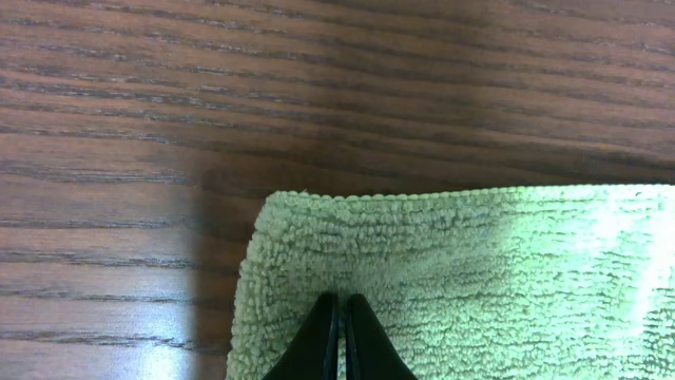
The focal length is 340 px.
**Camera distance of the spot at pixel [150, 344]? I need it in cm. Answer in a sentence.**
The range from the camera to the spot at pixel [150, 344] is 9.2cm.

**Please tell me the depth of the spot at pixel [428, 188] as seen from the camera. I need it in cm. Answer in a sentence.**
Seen from the camera, the spot at pixel [428, 188] lies at a depth of 10.0cm.

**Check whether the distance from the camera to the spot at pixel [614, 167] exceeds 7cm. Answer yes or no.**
yes

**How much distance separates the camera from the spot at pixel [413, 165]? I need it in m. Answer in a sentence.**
The distance from the camera to the spot at pixel [413, 165] is 0.099m.

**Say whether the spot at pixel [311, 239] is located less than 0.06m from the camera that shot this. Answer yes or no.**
no

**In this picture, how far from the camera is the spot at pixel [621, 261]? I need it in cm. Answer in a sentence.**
In this image, the depth of the spot at pixel [621, 261] is roughly 10.4cm.

